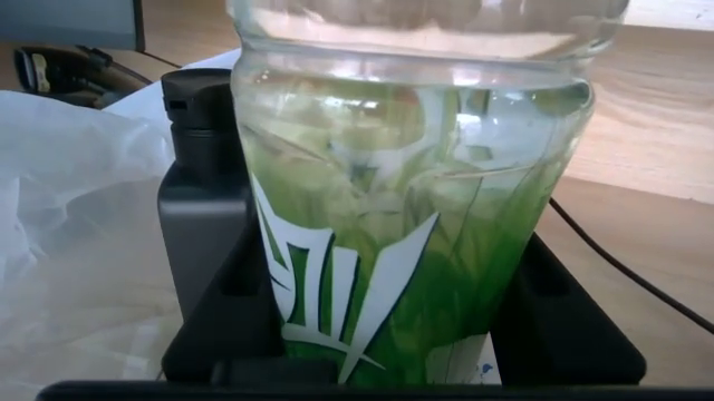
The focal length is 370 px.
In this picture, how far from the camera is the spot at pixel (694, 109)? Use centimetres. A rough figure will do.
31
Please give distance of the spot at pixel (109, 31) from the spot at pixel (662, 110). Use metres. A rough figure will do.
0.52
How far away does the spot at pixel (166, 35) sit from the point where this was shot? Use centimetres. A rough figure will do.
47
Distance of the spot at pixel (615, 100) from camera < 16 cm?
No.
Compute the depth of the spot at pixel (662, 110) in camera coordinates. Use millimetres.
323
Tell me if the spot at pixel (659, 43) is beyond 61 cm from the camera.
No.
